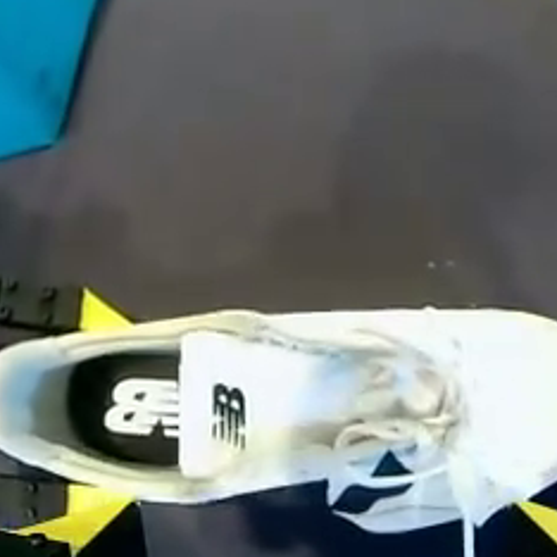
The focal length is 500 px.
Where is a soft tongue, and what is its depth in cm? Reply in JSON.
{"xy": [258, 401], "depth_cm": 16.3}
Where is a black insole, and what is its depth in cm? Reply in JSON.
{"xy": [120, 396], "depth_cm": 23.1}
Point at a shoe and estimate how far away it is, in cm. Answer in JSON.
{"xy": [432, 417], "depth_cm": 18.2}
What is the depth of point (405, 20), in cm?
32.7
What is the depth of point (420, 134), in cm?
30.3
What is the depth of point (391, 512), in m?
0.219
